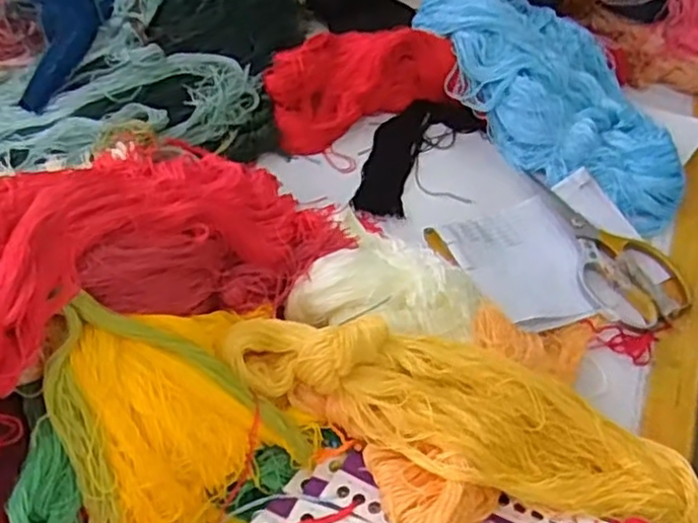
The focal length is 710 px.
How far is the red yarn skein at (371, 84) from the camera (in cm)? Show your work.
Edges: (273, 117), (451, 42)
Physical span ≈ 22.4 cm
Span in pixels = √((451 − 273)² + (117 − 42)²) = 193 px
Depth = focal length × physical span / span in pixels = 710 × 22.4 / 193 = 82.4 cm
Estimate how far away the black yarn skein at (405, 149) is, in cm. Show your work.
Edges: (456, 103), (355, 210)
Physical span ≈ 16.1 cm
Span in pixels = √((456 − 355)² + (210 − 103)²) = 147 px
Depth = focal length × physical span / span in pixels = 710 × 16.1 / 147 = 77.8 cm
